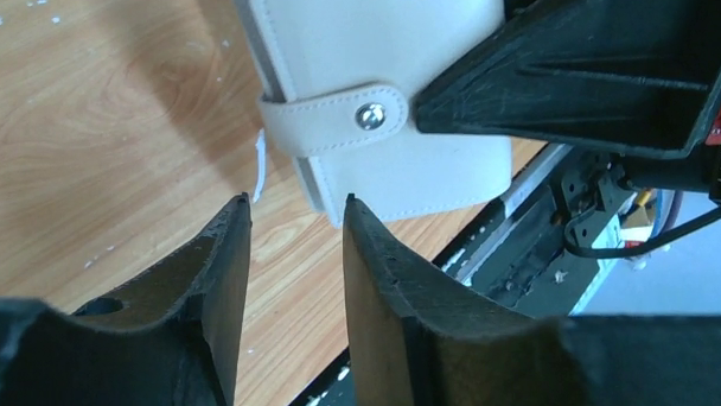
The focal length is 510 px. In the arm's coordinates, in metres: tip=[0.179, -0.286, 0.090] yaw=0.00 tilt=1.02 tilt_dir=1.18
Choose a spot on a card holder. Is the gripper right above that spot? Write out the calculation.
Card holder: pixel (368, 7)
Going straight down, the gripper lands at: (195, 191)
Offset right in the picture ≈ 0.015 m
Offset up in the picture ≈ 0.058 m
Picture right, in the arm's axes = (cos(yaw), sin(yaw)) = (cos(0.00), sin(0.00)) = (1.000, 0.000)
Picture up, in the arm's axes = (-sin(yaw), cos(yaw)) = (0.000, 1.000)
Move = offset right × picture right + offset up × picture up = 0.015 × (1.000, 0.000) + 0.058 × (0.000, 1.000) = (0.015, 0.058) m
Target = tip + move = (0.179, -0.286) + (0.015, 0.058) = (0.194, -0.228) m
Length of the move = √(0.015² + 0.058²) = 0.060 m
Lined up (within 0.02 m)? 0.060 ≥ 0.02, so no
